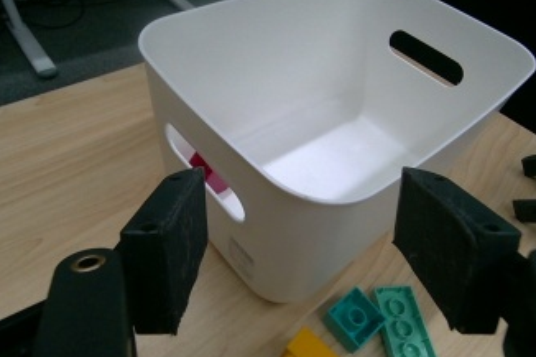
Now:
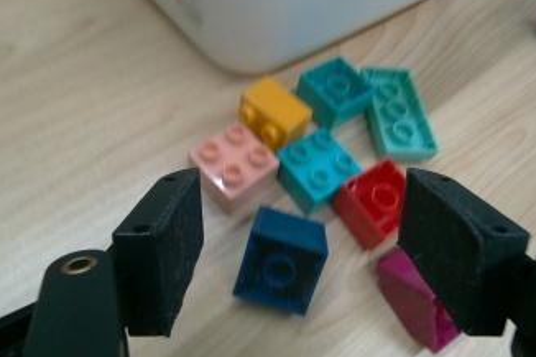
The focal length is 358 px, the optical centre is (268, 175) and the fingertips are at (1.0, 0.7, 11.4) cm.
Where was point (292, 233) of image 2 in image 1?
out of view
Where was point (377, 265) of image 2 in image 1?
out of view
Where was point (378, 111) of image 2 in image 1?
[390, 328]
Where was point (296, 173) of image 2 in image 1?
out of view
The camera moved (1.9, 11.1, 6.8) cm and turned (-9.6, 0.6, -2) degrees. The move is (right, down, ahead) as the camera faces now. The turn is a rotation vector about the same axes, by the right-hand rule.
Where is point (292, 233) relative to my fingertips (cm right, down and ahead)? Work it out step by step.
Match in image 1: out of view, so can't triangulate
Depth ≈ 14.6 cm
Right of the camera = (x − centre x) × depth / focal length = (292 − 268) × 14.6 / 358 = 1.0 cm
Down from the camera = (y − centre y) × depth / focal length = (233 − 175) × 14.6 / 358 = 2.4 cm
From the fingertips = (right, down, depth) − fingertips = (1.0, 2.4, 14.6) − (1.0, 0.7, 11.4) = (0.0, 1.7, 3.2) cm
Between the fingers? no
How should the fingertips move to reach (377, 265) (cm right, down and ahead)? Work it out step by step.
Match in image 1: out of view, so can't triangulate
Depth ≈ 16.1 cm
Right of the camera = (x − centre x) × depth / focal length = (377 − 268) × 16.1 / 358 = 4.9 cm
Down from the camera = (y − centre y) × depth / focal length = (265 − 175) × 16.1 / 358 = 4.0 cm
From the fingertips = (right, down, depth) − fingertips = (4.9, 4.0, 16.1) − (1.0, 0.7, 11.4) = (3.9, 3.3, 4.7) cm
Between the fingers? no
